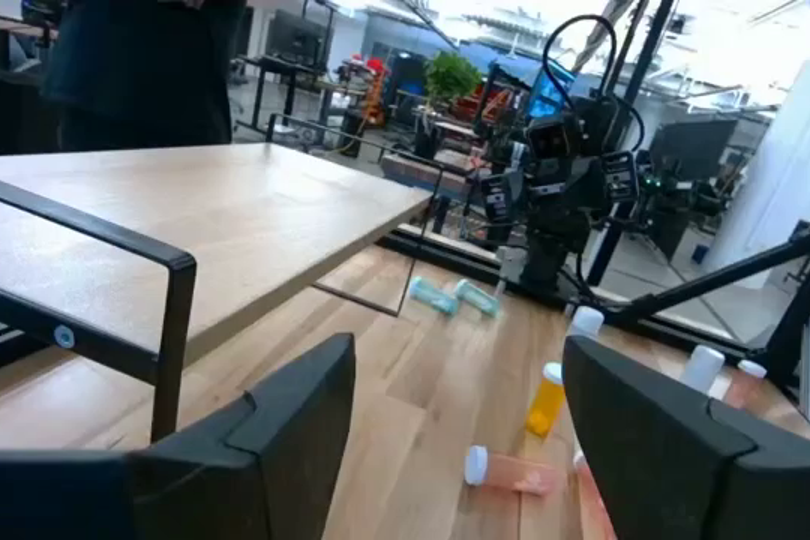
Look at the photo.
(1) In photo terms, if a rope tied to the orange medicine bottle at <549, 395> is pulled rightwards, does the orange medicine bottle at <549, 395> move toward the centre or away from the centre?
Solution: away from the centre
(2) To bring the orange medicine bottle at <549, 395> within the gripper's grasp, should the gripper travel toward the camera image's left side?
Solution: no
